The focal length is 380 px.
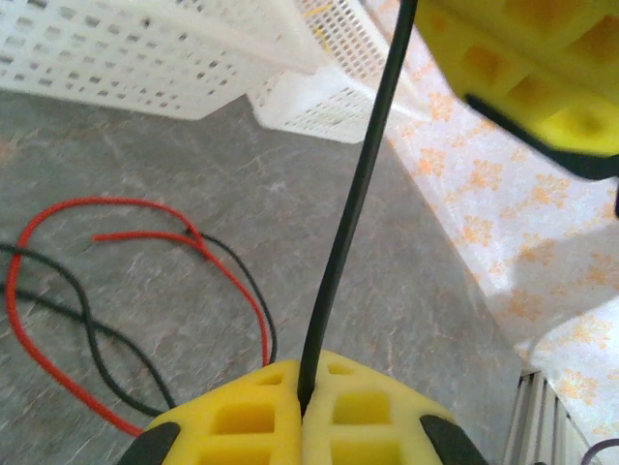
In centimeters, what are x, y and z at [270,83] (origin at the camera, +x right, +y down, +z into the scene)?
(-3.2, -13.7, 34.7)

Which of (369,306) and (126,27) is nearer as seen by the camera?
(126,27)

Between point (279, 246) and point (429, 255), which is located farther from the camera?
point (429, 255)

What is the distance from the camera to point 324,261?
343 millimetres

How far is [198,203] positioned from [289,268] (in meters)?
0.086

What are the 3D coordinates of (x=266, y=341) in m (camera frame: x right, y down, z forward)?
(-0.025, 0.070, 0.248)

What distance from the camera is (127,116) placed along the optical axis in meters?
0.262

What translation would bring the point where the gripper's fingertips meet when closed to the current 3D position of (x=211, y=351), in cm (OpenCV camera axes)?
(-5.5, 3.2, 12.3)

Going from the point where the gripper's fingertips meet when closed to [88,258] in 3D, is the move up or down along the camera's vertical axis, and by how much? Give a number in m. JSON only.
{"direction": "up", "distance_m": 0.022}

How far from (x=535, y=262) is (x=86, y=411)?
64.0cm

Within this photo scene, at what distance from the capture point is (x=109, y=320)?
186mm

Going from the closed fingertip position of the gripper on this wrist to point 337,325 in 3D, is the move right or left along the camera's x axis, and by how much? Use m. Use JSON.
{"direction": "right", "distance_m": 0.025}

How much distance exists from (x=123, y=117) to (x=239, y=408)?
246 millimetres

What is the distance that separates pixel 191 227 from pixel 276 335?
9.2cm

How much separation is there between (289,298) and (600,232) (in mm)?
520

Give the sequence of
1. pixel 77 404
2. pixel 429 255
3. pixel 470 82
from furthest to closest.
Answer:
pixel 429 255, pixel 77 404, pixel 470 82

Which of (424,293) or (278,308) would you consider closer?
(278,308)

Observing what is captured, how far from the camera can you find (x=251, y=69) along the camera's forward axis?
0.242 metres

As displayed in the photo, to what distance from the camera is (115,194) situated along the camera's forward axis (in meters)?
0.225

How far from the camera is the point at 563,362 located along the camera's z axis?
0.598 meters

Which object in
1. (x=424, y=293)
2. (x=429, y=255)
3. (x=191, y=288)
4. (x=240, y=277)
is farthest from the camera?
(x=429, y=255)

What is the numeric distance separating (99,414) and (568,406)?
701mm

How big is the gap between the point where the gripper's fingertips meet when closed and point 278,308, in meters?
0.180

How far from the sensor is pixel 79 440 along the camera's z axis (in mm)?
154

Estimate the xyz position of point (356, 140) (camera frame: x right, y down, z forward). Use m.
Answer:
(0.068, -0.122, 0.501)

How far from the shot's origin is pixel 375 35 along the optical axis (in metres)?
0.522

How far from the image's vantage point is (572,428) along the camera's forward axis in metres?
0.569
